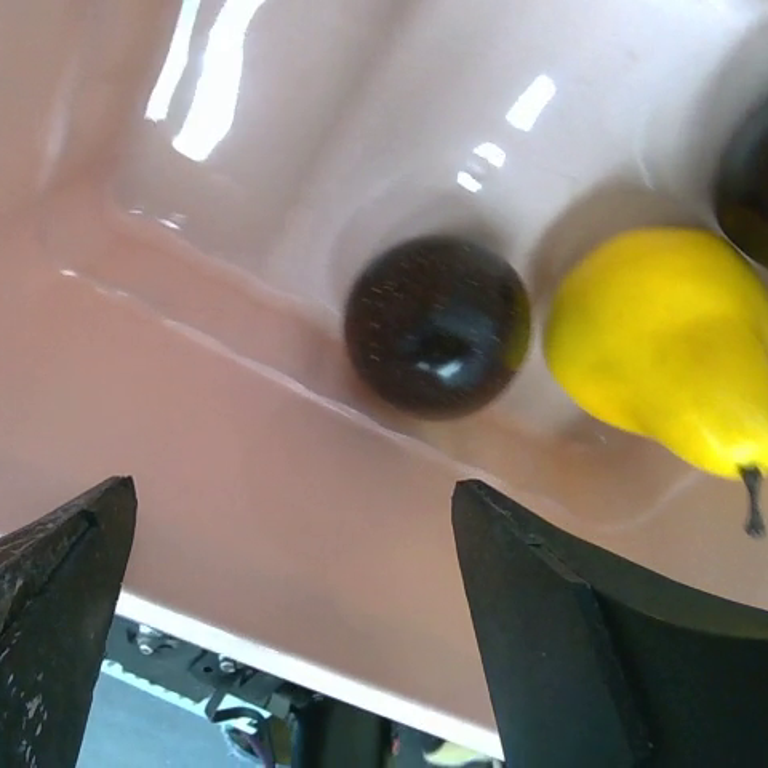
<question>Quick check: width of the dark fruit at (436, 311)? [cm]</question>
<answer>6.2 cm</answer>
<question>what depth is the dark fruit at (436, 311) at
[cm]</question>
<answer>20.1 cm</answer>
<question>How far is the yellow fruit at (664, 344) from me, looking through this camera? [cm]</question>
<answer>19.6 cm</answer>
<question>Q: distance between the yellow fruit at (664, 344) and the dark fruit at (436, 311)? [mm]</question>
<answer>73 mm</answer>
